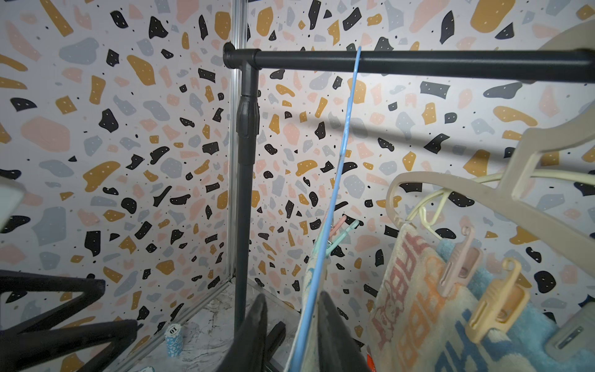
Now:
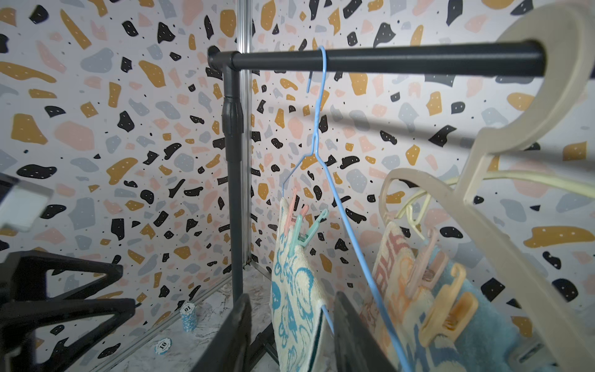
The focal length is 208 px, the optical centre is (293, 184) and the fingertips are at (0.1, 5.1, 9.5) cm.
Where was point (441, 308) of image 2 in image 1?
[494, 302]
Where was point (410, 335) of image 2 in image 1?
[452, 333]
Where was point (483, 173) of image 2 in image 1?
[530, 171]
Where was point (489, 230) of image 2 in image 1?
[551, 221]
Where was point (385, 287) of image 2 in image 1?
[404, 288]
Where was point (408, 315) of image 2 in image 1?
[444, 313]
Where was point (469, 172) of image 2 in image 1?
[517, 169]
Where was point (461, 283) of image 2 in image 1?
[516, 275]
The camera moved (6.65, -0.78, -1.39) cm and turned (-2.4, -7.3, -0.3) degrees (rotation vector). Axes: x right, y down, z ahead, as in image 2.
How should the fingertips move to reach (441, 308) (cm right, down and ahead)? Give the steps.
Match in image 1: (494, 302)
Lens distortion: small
Corrected for the turn = (494, 302) rotated by (2.4, 7.3, 0.3) degrees = (546, 308)
Shift in x = 546 - 441 = 105 px
Pixels from centre = 546 - 293 = 253 px
Depth = (focal length × move right - pixels from centre × move ahead) / shift = (208 × 6.65 - 253 × (-1.39)) / 105 = (1383.2 - (-351.67)) / 105 = 1734.87 / 105 = 16.5 cm
Right of the camera ≈ 11.8 cm
Down from the camera ≈ 9.1 cm
From the fingertips = (right, down, depth) - fingertips = (11.8, 9.1, 16.5) - (0.1, 5.1, 9.5) = (11.7, 4.0, 7.0) cm
If I closed now, would that point be between the fingertips? no
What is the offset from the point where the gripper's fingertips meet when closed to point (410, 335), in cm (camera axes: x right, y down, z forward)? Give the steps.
Match in image 1: (452, 333)
Lens distortion: small
Corrected for the turn = (452, 333) rotated by (2.4, 7.3, 0.3) degrees = (492, 337)
Shift in x = 492 - 410 = 82 px
Pixels from centre = 492 - 293 = 199 px
Depth = (focal length × move right - pixels from centre × move ahead) / shift = (208 × 6.65 - 199 × (-1.39)) / 82 = (1383.2 - (-276.61)) / 82 = 1659.81 / 82 = 20.2 cm
Right of the camera ≈ 11.4 cm
Down from the camera ≈ 13.7 cm
From the fingertips = (right, down, depth) - fingertips = (11.4, 13.7, 20.2) - (0.1, 5.1, 9.5) = (11.3, 8.6, 10.7) cm
If I closed now, would that point be between the fingertips? no
